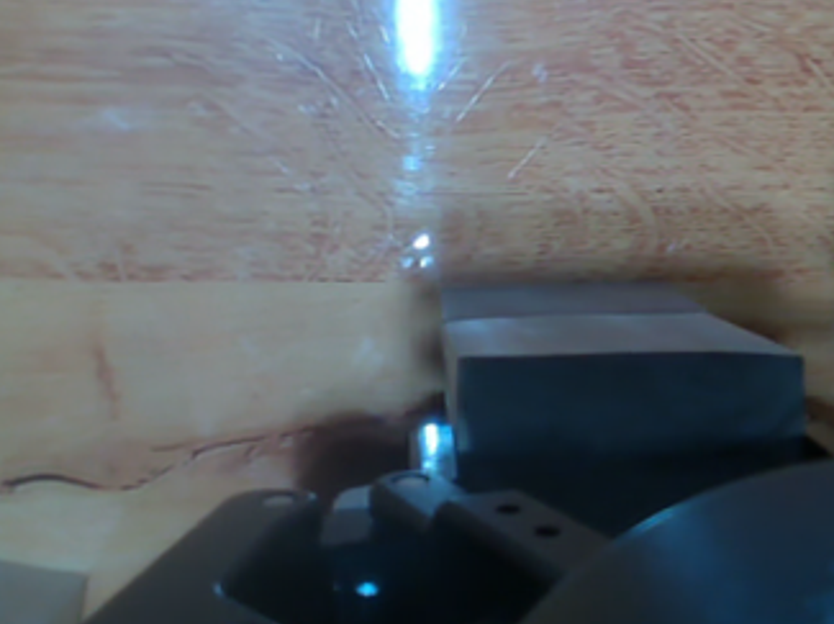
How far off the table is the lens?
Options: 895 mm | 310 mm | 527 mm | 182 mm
310 mm
